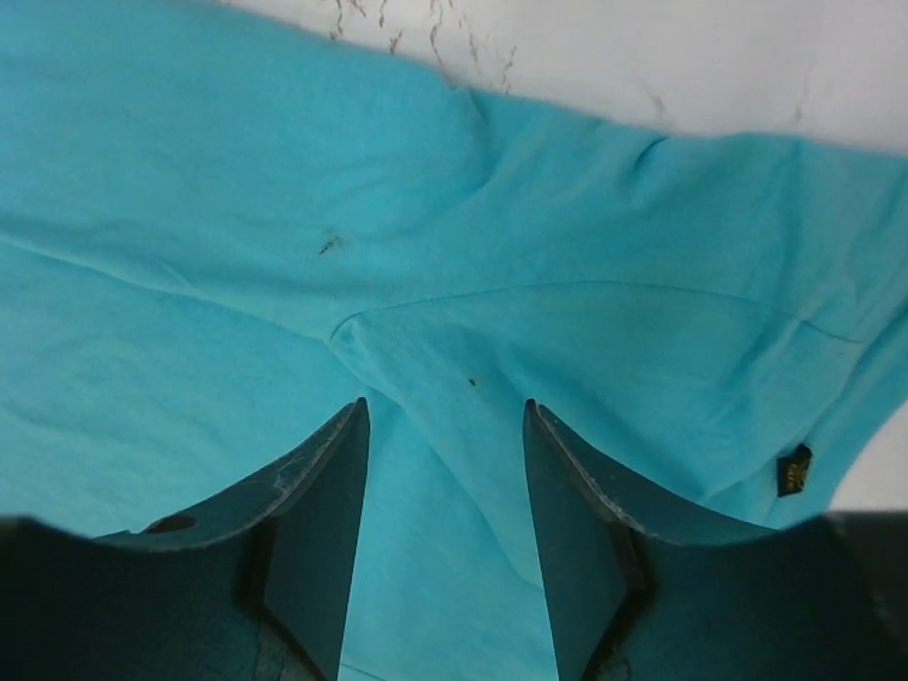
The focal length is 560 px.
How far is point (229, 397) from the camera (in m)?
0.258
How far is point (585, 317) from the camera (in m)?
0.217
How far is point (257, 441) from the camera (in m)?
0.259
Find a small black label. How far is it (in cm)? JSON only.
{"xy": [792, 468], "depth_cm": 21.2}
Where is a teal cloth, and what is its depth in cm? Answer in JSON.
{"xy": [266, 226], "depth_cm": 23.8}
